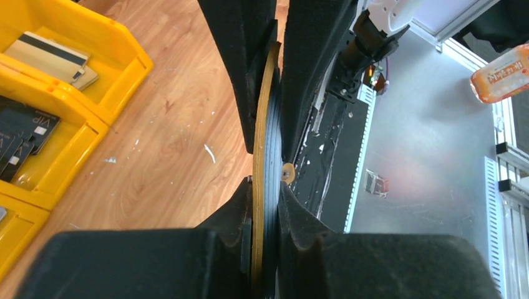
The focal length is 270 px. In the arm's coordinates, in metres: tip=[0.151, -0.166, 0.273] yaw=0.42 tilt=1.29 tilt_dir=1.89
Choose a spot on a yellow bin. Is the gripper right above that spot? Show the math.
Yellow bin: pixel (55, 18)
Where the gripper would land: (210, 233)
Gap right in the image ≈ -0.248 m
Gap up in the image ≈ 0.269 m
Image right, in the arm's axes = (cos(yaw), sin(yaw)) = (cos(0.42), sin(0.42)) = (0.913, 0.408)
Image up, in the arm's axes = (-sin(yaw), cos(yaw)) = (-0.408, 0.913)
Move = gap right × image right + gap up × image up = -0.248 × (0.913, 0.408) + 0.269 × (-0.408, 0.913) = (-0.336, 0.144) m
Goal = tip + move = (0.151, -0.166) + (-0.336, 0.144) = (-0.185, -0.022) m
Distance to move = √((-0.336)² + 0.144²) = 0.366 m
Lined up (within 0.02 m)? 0.366 ≥ 0.02, so no
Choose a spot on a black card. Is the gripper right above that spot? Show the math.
Black card: pixel (17, 160)
Where the gripper would land: (210, 233)
Gap right in the image ≈ -0.242 m
Gap up in the image ≈ 0.070 m
Image right, in the arm's axes = (cos(yaw), sin(yaw)) = (cos(0.42), sin(0.42)) = (0.913, 0.408)
Image up, in the arm's axes = (-sin(yaw), cos(yaw)) = (-0.408, 0.913)
Move = gap right × image right + gap up × image up = -0.242 × (0.913, 0.408) + 0.070 × (-0.408, 0.913) = (-0.250, -0.035) m
Goal = tip + move = (0.151, -0.166) + (-0.250, -0.035) = (-0.099, -0.201) m
Distance to move = √((-0.250)² + (-0.035)²) = 0.252 m
Lined up (within 0.02 m)? 0.252 ≥ 0.02, so no
